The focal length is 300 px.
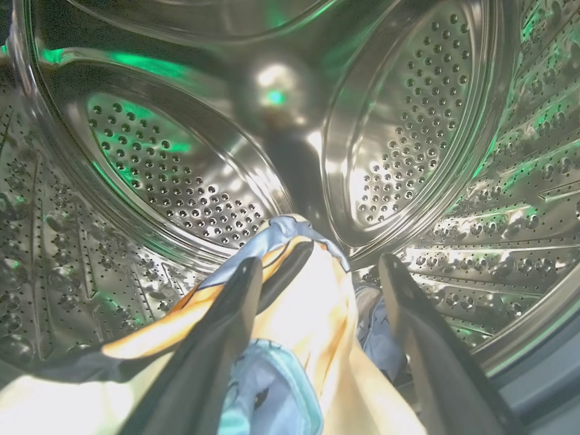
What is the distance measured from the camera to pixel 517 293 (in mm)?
223

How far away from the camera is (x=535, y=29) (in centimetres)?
22.9

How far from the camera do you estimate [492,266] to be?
10.32 inches

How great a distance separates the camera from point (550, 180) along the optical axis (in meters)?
0.23

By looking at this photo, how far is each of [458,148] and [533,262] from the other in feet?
0.53

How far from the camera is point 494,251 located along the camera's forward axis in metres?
0.27

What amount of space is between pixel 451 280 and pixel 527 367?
0.18 meters

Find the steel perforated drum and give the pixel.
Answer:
(171, 176)

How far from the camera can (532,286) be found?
21.3 cm

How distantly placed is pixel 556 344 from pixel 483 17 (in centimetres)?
29.8

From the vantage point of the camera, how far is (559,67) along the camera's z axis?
0.22 m

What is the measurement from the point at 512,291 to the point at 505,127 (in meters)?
0.17

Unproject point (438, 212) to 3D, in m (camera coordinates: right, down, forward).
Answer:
(0.191, -0.005, 0.362)

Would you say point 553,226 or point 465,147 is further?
point 465,147

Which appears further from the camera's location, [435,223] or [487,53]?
[435,223]

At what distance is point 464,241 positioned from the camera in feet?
1.02

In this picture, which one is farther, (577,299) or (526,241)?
(526,241)

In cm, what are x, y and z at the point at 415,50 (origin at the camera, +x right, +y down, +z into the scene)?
(13.2, -17.7, 29.5)
